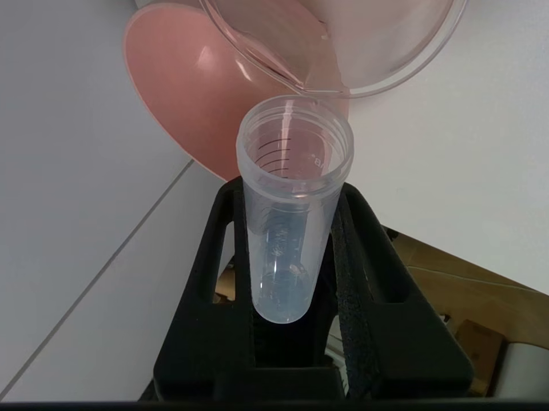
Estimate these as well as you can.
What depth would a depth sensor at the camera report for the spot at (463, 368), in centimeters?
Approximately 6.5 cm.
distance camera the spot at (512, 307)
Report lengths in centimeters.
Maybe 170.2 cm.
Estimate the camera's range to the spot at (468, 44). Report lengths in centimeters.
Maybe 19.4 cm.
What distance is the spot at (364, 209) from the camera at, in centimeters?
Its depth is about 10.9 cm.
Guess how far the spot at (24, 331) is from the lens. Report lengths in centimeters.
Depth: 32.9 cm.
